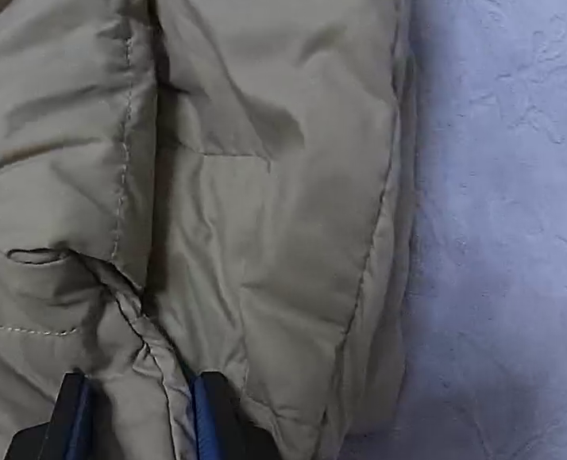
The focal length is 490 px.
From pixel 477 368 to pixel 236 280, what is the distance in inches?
3.56

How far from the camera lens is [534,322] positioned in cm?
14.6

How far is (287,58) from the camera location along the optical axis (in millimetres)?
103

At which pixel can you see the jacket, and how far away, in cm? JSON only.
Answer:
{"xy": [71, 83], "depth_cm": 10.0}

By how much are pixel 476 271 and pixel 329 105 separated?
0.09 metres

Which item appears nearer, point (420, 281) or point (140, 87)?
point (140, 87)

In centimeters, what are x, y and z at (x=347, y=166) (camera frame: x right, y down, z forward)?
(1.3, -1.3, 10.0)

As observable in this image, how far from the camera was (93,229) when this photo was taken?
9.7cm

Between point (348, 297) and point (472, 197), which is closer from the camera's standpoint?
point (348, 297)

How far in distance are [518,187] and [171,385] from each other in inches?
5.19

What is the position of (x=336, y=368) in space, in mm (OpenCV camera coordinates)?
(12, 28, 100)

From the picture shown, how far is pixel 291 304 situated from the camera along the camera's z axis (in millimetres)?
101

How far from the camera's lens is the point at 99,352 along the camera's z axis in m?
0.10

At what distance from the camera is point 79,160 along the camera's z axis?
0.10m

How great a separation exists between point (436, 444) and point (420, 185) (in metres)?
0.08

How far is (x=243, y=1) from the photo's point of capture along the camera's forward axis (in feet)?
0.34

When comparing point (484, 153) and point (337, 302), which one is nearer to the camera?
point (337, 302)

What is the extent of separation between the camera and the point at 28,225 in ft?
0.31
